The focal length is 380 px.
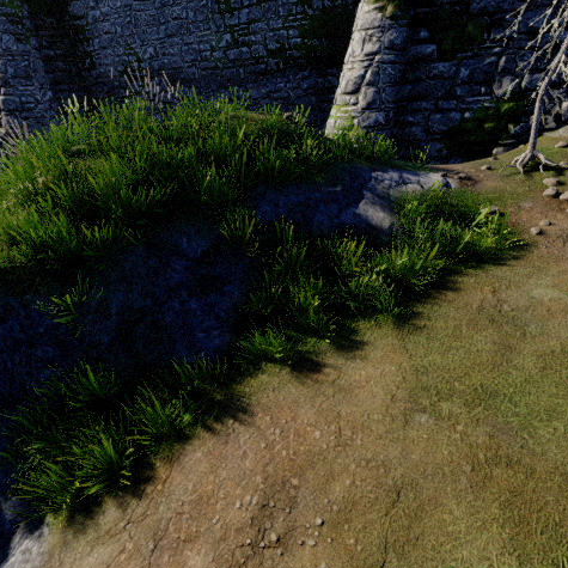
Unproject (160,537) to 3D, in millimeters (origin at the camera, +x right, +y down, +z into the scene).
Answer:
(-1464, 2999, 4335)

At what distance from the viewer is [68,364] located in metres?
5.79

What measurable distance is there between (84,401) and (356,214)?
6.20m

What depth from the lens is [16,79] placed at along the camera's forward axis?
19841 mm

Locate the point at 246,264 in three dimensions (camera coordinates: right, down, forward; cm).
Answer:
(-72, -35, 717)

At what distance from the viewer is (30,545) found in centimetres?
450

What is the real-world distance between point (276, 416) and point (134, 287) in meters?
3.21

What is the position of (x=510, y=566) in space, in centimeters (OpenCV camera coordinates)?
(210, 264, 365)

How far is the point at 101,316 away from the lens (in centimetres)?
607

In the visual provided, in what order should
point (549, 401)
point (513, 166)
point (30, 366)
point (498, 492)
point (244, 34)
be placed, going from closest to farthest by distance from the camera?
point (498, 492)
point (549, 401)
point (30, 366)
point (513, 166)
point (244, 34)

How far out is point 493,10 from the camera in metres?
12.3

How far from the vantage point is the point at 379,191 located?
8825 millimetres

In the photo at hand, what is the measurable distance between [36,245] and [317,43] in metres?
16.3

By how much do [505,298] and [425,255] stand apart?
1492 millimetres

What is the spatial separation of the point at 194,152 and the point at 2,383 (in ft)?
17.1

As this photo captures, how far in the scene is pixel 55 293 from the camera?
19.5 ft

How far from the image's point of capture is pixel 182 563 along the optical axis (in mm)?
4088

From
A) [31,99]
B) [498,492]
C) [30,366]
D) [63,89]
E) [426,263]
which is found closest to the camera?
[498,492]

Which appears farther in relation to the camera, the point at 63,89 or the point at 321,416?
the point at 63,89

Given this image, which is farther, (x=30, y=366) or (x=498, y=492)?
(x=30, y=366)

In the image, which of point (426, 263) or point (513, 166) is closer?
point (426, 263)

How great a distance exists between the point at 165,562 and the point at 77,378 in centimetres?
266

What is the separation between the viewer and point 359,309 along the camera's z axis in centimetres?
687
